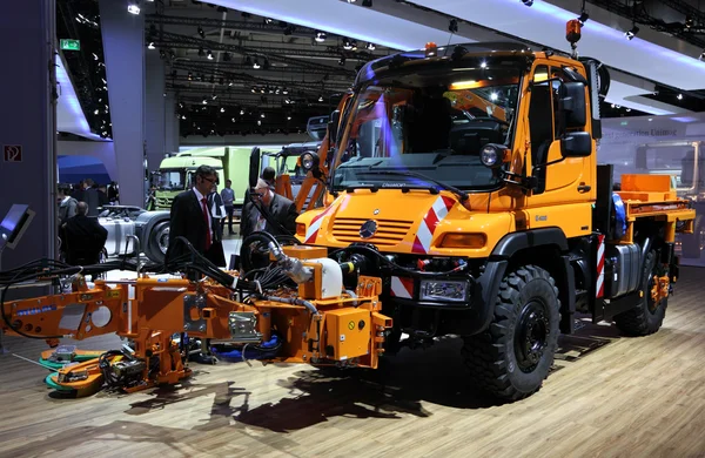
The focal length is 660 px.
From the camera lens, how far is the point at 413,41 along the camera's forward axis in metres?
12.7

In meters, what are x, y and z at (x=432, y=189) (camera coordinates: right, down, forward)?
(0.54, -0.26, 4.41)

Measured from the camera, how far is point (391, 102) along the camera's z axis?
5020 mm

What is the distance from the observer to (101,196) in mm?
19188

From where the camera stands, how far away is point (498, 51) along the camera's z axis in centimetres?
455

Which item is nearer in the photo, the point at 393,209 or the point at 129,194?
the point at 393,209

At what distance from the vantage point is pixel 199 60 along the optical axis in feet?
80.2

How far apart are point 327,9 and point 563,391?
7.88m

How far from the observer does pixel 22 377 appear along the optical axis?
204 inches

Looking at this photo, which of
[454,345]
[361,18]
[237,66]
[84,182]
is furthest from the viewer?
[237,66]

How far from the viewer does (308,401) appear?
15.1ft

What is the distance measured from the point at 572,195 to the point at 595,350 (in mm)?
1954

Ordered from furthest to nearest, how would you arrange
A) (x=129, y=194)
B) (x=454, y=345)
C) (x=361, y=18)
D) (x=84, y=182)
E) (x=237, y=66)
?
(x=237, y=66), (x=84, y=182), (x=129, y=194), (x=361, y=18), (x=454, y=345)

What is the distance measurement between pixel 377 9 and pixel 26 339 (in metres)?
7.39

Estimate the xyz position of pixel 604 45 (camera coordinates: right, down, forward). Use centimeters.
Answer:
(485, -354, 1260)

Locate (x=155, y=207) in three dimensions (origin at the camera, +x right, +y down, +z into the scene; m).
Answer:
(-5.47, -0.60, 18.22)

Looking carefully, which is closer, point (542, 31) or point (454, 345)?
point (454, 345)

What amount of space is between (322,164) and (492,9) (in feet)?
18.7

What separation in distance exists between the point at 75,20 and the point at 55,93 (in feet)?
33.1

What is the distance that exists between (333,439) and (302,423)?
345 mm

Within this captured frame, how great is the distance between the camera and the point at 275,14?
10.8 meters

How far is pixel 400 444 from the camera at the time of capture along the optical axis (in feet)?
12.5
